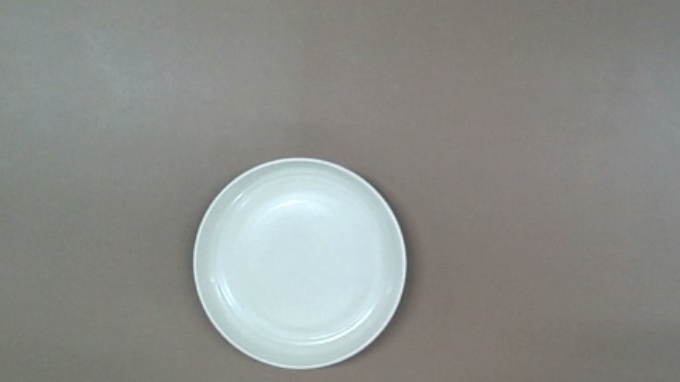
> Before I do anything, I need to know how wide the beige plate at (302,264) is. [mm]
202 millimetres
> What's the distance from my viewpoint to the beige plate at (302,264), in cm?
60.0 centimetres
